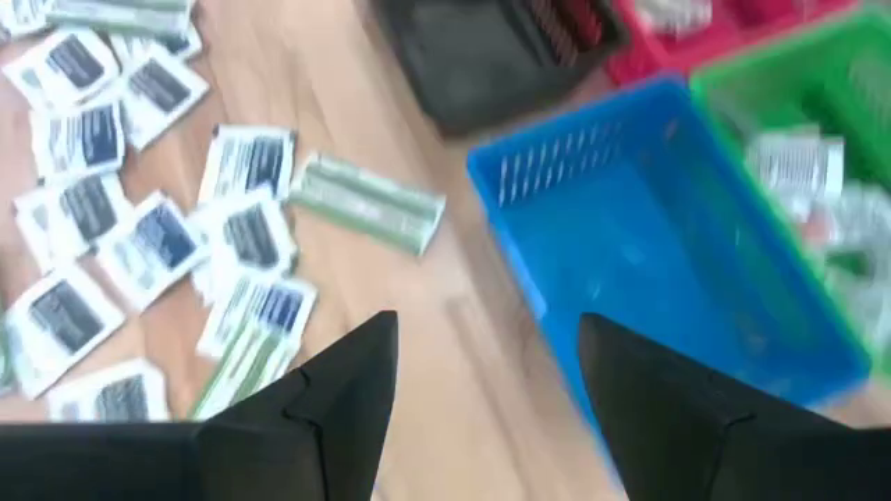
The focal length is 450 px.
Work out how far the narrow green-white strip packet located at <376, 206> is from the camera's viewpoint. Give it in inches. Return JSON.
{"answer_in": 10.1}

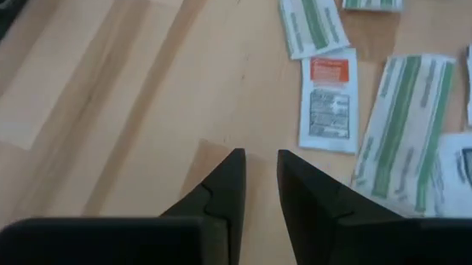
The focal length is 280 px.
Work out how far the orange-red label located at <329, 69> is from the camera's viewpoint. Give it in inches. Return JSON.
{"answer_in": 6.3}

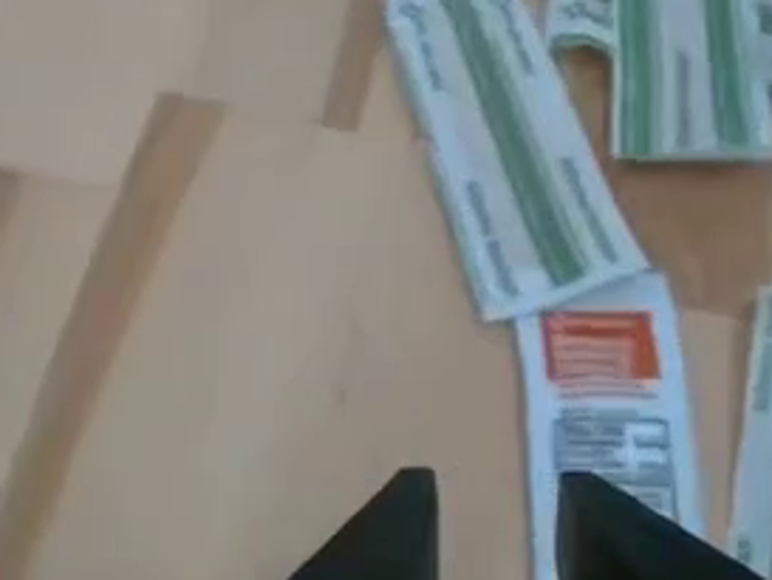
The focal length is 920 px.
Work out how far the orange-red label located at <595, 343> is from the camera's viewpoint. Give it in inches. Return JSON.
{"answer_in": 7.0}

